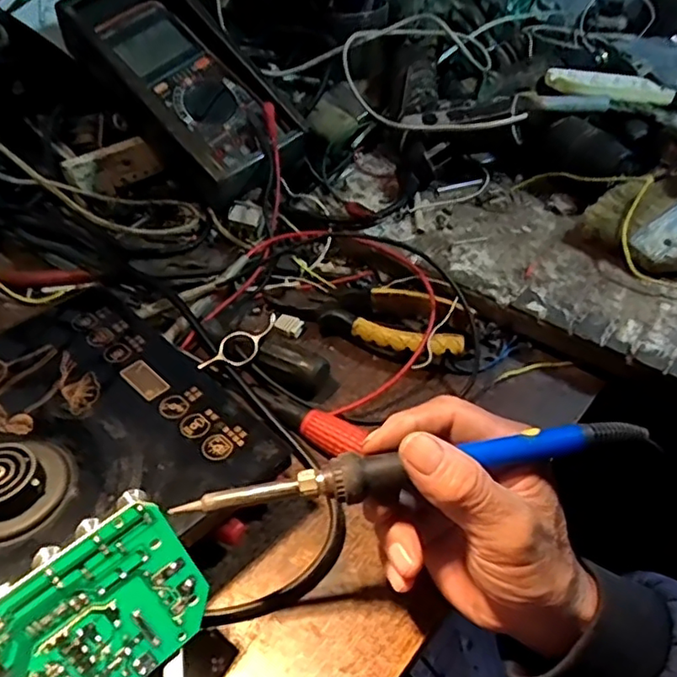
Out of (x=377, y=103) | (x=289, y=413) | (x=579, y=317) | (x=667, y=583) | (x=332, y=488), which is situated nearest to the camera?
(x=332, y=488)

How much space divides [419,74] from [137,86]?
0.25 metres

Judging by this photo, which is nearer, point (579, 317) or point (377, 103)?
point (579, 317)

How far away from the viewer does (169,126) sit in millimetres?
494

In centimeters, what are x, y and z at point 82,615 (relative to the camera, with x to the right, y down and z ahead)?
(-10.3, 11.1, 23.6)

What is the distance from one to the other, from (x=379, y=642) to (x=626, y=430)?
0.16 m

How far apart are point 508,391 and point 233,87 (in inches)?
14.08

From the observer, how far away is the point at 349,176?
0.55m

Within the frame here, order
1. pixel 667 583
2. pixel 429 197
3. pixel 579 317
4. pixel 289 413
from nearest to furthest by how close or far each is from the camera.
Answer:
pixel 667 583 → pixel 289 413 → pixel 579 317 → pixel 429 197

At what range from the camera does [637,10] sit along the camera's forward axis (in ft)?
2.56

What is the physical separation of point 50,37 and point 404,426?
506mm

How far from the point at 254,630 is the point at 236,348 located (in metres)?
0.18

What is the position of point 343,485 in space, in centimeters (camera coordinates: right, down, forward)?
(0.2, 6.3, 25.3)

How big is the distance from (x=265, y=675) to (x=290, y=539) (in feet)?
0.23

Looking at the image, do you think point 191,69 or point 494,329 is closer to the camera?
point 494,329

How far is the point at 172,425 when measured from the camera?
32.7 cm

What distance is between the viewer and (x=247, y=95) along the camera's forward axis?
1.758ft

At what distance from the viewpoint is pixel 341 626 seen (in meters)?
0.30

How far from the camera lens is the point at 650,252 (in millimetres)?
437

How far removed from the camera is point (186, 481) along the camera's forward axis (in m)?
0.30

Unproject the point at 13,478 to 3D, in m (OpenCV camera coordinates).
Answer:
(-0.156, 0.068, 0.286)

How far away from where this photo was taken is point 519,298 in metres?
0.43

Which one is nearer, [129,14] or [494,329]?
[494,329]
